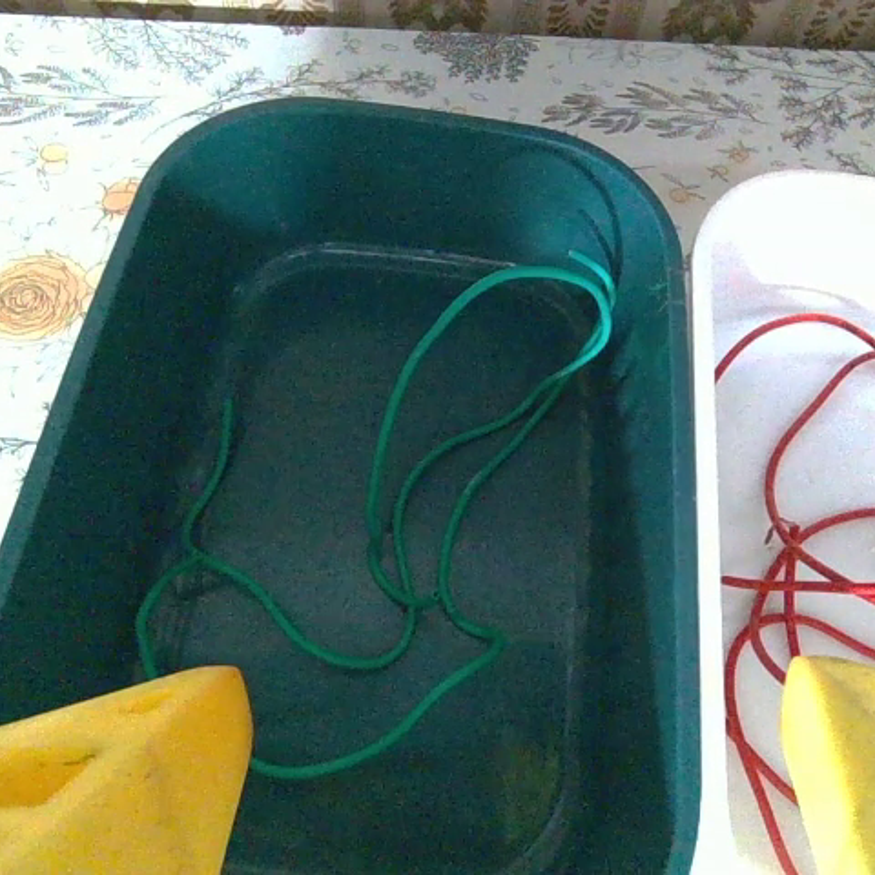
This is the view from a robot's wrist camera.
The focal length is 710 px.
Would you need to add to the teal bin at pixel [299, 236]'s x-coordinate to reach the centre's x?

yes

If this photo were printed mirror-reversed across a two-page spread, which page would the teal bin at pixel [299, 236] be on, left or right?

right

